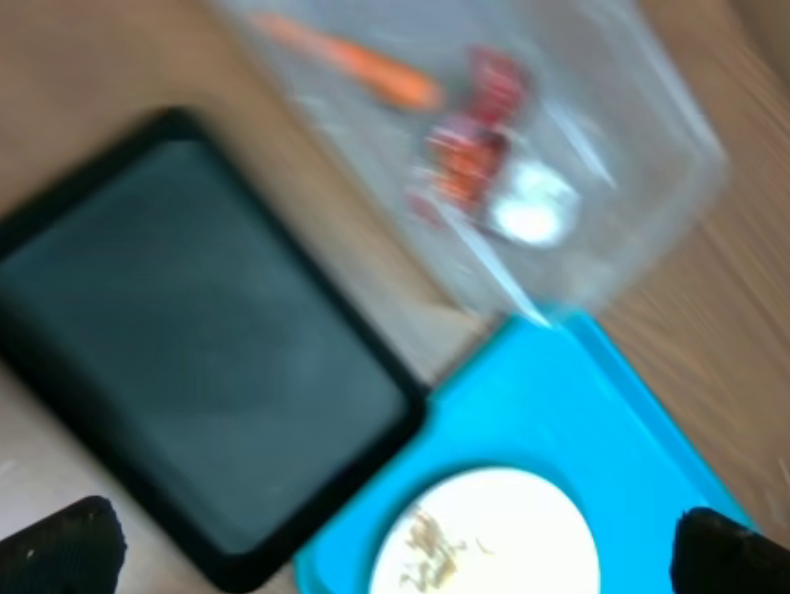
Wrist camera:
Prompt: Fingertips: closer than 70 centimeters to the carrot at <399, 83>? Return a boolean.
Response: true

